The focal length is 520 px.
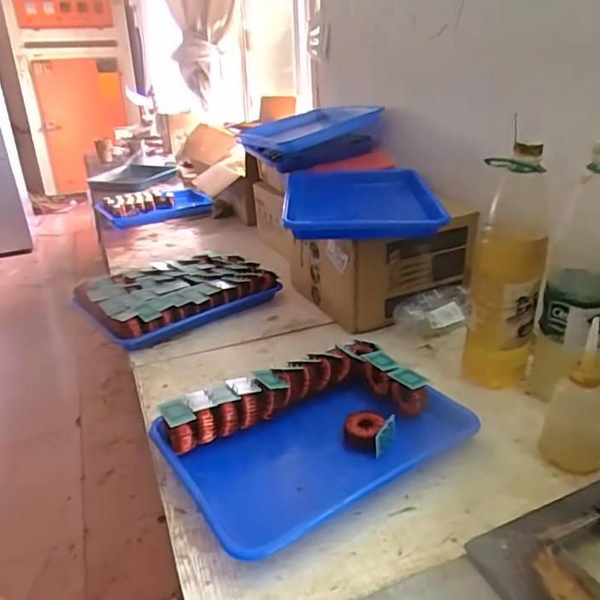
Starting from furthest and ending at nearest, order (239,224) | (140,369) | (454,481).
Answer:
1. (239,224)
2. (140,369)
3. (454,481)

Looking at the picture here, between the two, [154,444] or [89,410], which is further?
[89,410]

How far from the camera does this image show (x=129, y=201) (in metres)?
1.778

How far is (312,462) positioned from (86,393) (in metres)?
1.868

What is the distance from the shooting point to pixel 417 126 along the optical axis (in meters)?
1.185

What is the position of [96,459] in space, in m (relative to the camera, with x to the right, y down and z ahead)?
(-0.694, 0.542, 1.795)

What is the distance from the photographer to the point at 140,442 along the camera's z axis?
1.847 m

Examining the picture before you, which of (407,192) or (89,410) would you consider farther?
(89,410)

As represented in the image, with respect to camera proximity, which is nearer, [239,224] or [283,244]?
[283,244]

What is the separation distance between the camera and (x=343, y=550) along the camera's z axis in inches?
19.41

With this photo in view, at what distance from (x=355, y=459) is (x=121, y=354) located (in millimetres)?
1863

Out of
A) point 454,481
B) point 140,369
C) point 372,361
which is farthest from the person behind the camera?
point 140,369

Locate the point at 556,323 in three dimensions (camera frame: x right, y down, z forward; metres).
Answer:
(0.316, 0.029, 0.643)

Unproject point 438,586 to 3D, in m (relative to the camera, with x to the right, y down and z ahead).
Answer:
(0.118, 0.244, 0.446)

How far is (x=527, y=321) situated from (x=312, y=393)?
0.978ft

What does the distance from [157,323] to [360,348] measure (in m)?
0.341

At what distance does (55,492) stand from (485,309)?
5.115ft

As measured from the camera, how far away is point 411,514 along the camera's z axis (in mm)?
535

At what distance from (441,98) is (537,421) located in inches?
29.44

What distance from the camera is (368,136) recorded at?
1169mm

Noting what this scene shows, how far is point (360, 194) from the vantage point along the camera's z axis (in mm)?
1050

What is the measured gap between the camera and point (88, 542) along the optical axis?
1.485m

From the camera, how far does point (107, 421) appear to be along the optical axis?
197.9 centimetres
